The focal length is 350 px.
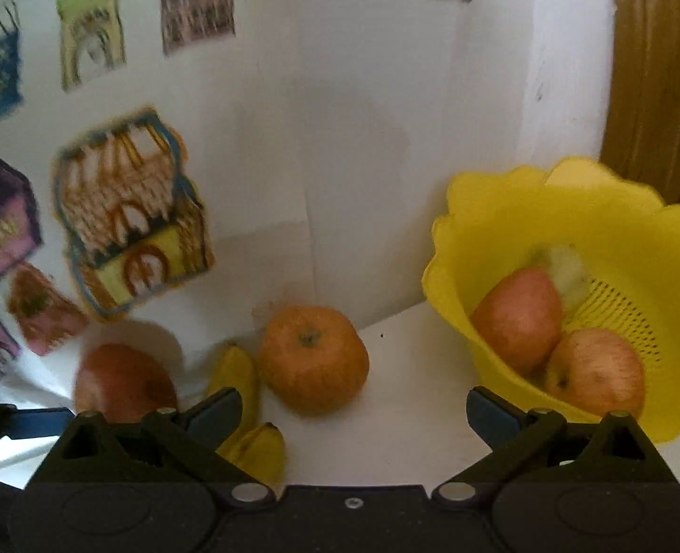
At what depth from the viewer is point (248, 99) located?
0.153 meters

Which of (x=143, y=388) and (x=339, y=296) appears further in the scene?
(x=339, y=296)

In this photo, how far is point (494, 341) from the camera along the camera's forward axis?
183 millimetres

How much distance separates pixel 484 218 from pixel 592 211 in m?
0.091

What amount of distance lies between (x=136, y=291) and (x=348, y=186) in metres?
0.134

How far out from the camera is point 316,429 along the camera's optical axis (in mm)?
199

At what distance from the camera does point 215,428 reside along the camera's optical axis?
10.4cm

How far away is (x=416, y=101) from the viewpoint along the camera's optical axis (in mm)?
196

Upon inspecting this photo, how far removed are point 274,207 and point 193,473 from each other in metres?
0.151

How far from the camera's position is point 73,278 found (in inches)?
5.75

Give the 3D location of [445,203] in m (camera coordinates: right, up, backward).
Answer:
(0.077, 0.054, -0.248)

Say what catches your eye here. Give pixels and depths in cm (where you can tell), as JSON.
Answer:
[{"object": "yellow colander", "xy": [587, 244], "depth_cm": 22.0}, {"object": "orange-toned apple", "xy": [315, 358], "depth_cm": 17.9}, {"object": "bananas", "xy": [246, 405]}, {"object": "red apple", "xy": [124, 381], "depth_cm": 14.9}]

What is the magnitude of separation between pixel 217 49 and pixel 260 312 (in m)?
0.153

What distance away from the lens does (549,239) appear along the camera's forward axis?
23.3 cm

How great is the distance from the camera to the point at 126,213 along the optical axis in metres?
0.149

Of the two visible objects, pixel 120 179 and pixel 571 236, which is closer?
pixel 120 179

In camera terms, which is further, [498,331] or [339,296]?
[339,296]

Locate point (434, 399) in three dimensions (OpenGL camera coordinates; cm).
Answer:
(6.0, -7.7, -20.7)
